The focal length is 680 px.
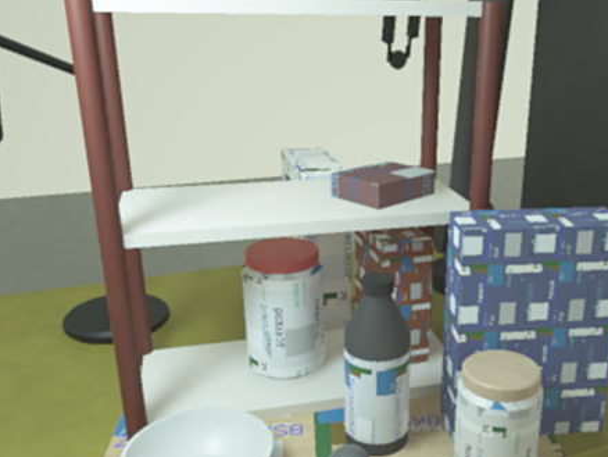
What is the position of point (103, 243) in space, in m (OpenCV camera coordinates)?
(-0.173, 0.014, 0.627)

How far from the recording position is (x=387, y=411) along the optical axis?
63.1 centimetres

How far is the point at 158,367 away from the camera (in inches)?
31.83

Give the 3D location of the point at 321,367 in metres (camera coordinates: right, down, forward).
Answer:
(0.020, 0.161, 0.790)

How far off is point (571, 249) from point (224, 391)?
1.297ft

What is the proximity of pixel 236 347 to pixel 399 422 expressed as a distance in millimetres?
269

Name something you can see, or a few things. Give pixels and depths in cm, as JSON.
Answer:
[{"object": "jar", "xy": [283, 307], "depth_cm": 73.4}]

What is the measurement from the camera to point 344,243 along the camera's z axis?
0.86 m

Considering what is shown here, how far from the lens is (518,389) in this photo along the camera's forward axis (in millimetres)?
552

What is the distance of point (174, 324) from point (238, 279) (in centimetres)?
16.6

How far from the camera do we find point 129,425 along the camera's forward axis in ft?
2.25

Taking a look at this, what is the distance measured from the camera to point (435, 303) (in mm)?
976

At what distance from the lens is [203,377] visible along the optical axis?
78.2 centimetres

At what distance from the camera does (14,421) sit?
742 millimetres

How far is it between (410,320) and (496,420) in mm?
219
